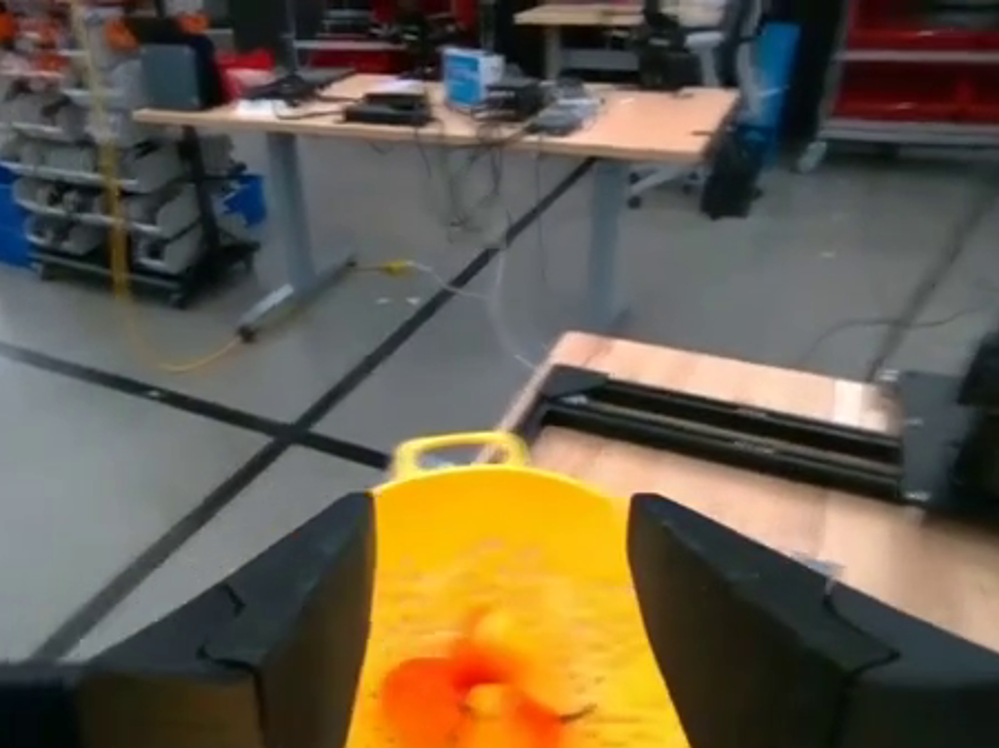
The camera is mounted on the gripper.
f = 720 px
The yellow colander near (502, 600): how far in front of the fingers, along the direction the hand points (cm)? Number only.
14.9
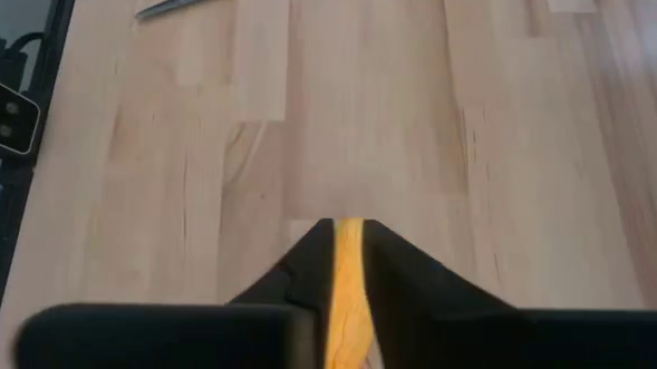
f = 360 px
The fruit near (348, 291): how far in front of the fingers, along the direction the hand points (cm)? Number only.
7.3
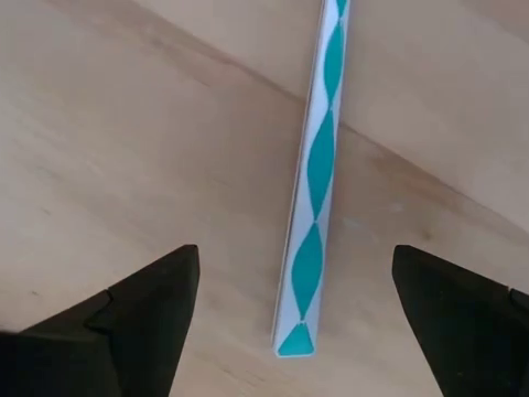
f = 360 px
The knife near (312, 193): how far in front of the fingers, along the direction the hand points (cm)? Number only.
1.0
